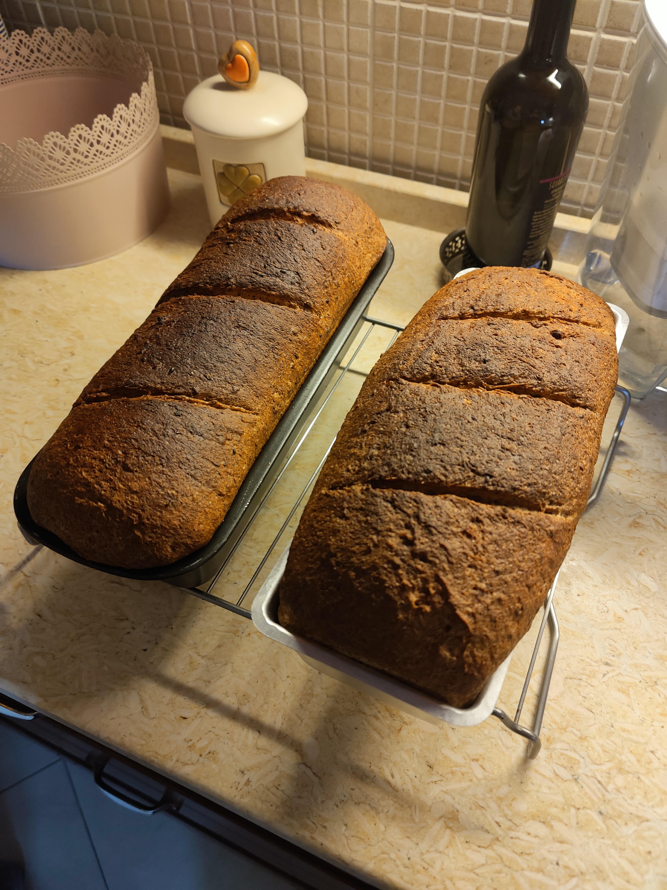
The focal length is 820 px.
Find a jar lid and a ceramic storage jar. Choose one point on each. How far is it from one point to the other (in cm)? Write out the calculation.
Jar lid: pixel (246, 107), depth ~ 61.9 cm
Ceramic storage jar: pixel (246, 130), depth ~ 61.4 cm
Offset across the image ~ 1.9 cm
Depth offset = 61.9 - 61.4 = 0.5 cm
Straight-line distance = sqrt(offset across the image**2 + depth offset**2) = sqrt(1.9**2 + 0.5**2) = 2.0 cm
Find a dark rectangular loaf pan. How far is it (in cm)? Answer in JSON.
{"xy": [257, 473], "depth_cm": 47.0}
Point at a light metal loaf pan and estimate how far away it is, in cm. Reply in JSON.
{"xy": [373, 676], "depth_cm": 38.3}
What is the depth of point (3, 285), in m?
0.685
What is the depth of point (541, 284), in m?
0.497
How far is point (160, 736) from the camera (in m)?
0.454
